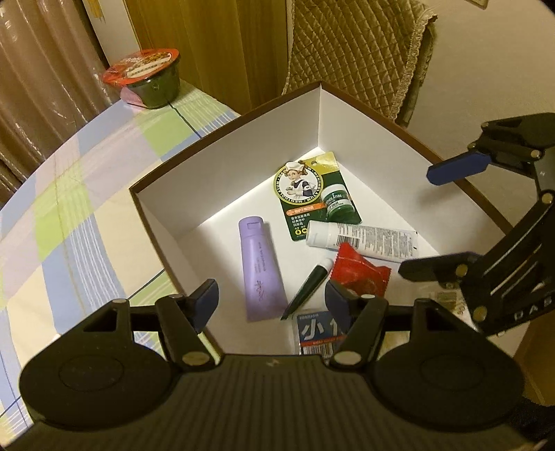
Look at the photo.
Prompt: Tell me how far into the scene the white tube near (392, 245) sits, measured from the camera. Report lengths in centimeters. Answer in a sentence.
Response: The white tube near (392, 245) sits 27.5 centimeters from the camera.

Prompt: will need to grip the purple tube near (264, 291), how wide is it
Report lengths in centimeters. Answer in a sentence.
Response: A gripper closing on the purple tube near (264, 291) needs an opening of about 3.7 centimeters.

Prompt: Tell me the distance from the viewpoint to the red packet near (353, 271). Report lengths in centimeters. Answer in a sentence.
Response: The estimated depth of the red packet near (353, 271) from the camera is 24.5 centimeters.

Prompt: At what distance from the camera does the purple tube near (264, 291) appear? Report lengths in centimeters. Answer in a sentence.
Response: From the viewpoint of this photo, the purple tube near (264, 291) is 26.2 centimeters away.

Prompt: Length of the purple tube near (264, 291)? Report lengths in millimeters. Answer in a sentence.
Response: The length of the purple tube near (264, 291) is about 111 millimeters.

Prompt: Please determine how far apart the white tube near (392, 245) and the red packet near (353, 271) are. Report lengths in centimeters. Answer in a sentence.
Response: As the crow flies, the white tube near (392, 245) to the red packet near (353, 271) is 6.8 centimeters.

